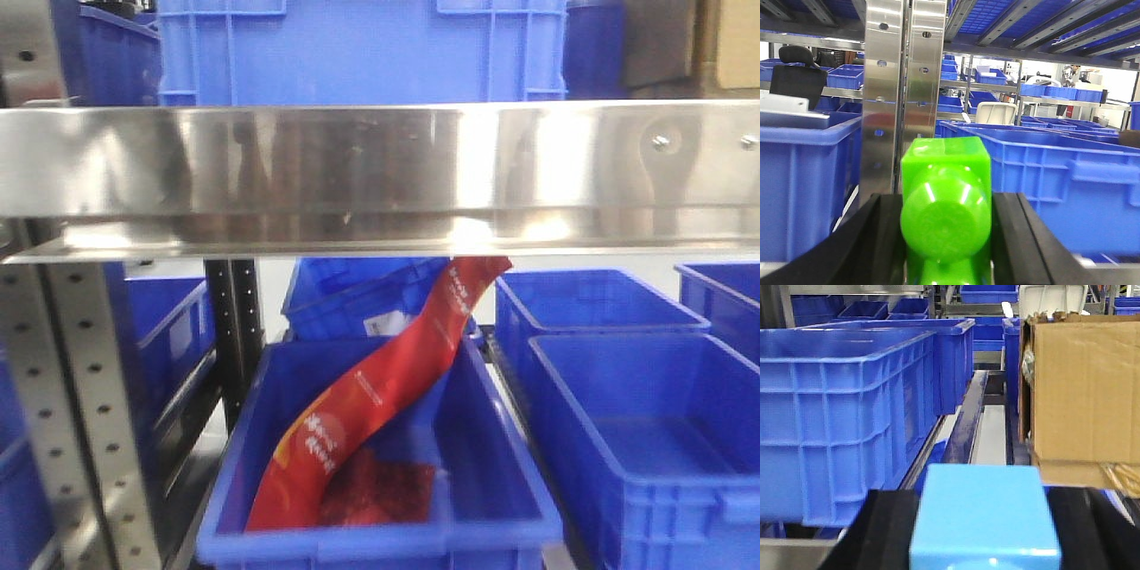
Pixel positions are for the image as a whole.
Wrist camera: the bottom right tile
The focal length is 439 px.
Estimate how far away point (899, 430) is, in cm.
52.0
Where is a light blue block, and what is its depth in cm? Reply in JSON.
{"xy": [985, 545], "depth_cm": 8.6}
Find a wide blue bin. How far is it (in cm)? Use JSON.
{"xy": [810, 416], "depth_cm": 39.9}
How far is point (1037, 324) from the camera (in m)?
0.484
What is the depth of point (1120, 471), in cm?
49.7
